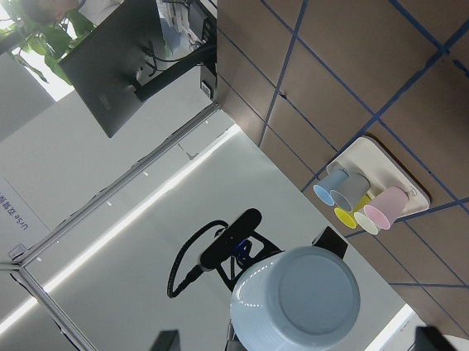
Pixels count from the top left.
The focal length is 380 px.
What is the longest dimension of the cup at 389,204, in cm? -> Approximately 9.8 centimetres
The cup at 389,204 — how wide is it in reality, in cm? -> Approximately 6.7 centimetres
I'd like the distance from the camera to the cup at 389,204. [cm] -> Approximately 89.3 centimetres
